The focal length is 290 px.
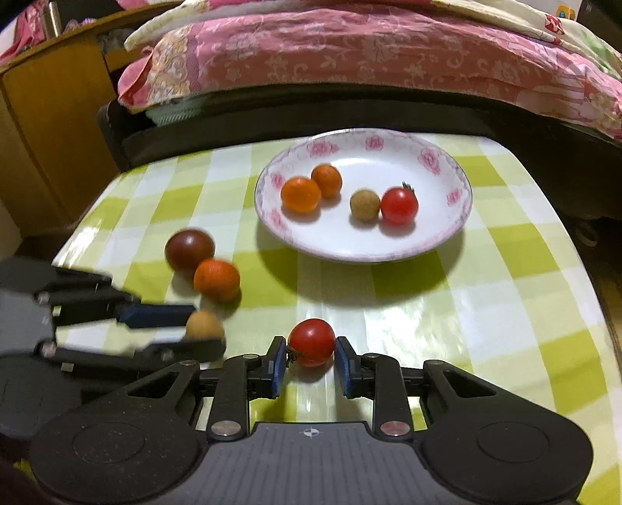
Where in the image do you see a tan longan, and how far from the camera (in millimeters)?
(203, 325), 164 millimeters

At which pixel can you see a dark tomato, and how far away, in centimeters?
[189,249], 19.9 centimeters

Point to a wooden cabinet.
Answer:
(46, 117)

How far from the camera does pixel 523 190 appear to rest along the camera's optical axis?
23.4 centimetres

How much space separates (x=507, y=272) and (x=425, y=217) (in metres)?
0.08

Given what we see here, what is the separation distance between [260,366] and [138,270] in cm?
20.0

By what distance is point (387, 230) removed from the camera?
0.22 metres

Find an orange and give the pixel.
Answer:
(216, 281)

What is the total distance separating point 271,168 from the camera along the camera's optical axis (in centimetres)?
25.1

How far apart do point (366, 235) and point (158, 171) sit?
0.982ft

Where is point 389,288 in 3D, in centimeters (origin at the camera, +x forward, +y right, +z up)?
(19.7, 5.3, -1.0)

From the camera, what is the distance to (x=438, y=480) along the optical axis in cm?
3.9

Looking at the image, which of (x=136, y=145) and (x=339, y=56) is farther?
(x=136, y=145)

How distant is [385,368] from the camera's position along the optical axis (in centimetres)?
8.8

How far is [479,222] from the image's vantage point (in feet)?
0.72

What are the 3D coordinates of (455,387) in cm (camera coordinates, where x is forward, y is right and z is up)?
(7.7, 4.4, -3.5)

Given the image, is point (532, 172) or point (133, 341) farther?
point (532, 172)

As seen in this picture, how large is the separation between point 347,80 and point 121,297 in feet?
1.03

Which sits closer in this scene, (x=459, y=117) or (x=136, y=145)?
(x=459, y=117)

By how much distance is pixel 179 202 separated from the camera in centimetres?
28.8

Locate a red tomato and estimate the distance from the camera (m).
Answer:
[311,342], 0.135 m

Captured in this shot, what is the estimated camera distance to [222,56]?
0.26 m
